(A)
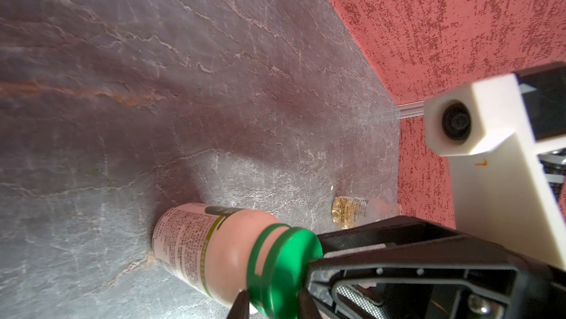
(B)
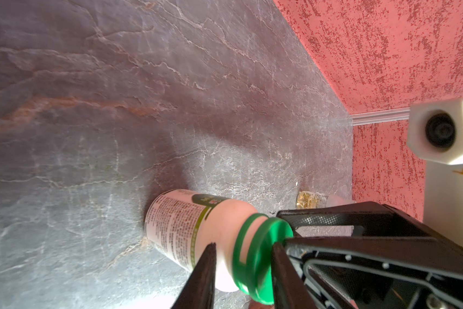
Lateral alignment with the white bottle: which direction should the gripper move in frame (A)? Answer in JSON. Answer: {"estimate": "left"}
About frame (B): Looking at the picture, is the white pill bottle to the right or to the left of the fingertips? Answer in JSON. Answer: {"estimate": "left"}
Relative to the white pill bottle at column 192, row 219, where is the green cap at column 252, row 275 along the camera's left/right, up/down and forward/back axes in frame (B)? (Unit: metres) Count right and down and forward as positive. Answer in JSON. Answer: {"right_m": 0.037, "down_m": 0.013, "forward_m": -0.032}
